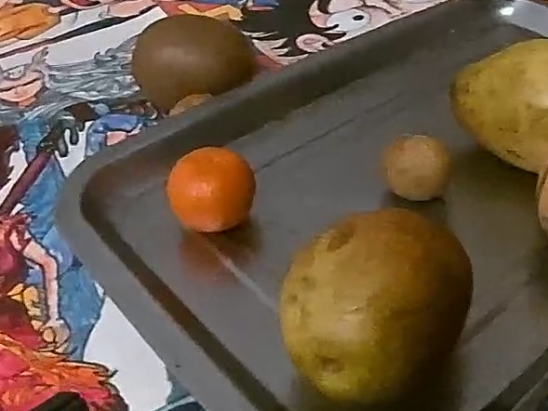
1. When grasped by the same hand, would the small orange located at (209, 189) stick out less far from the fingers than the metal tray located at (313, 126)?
Yes.
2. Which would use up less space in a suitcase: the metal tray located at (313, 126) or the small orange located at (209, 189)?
The small orange.
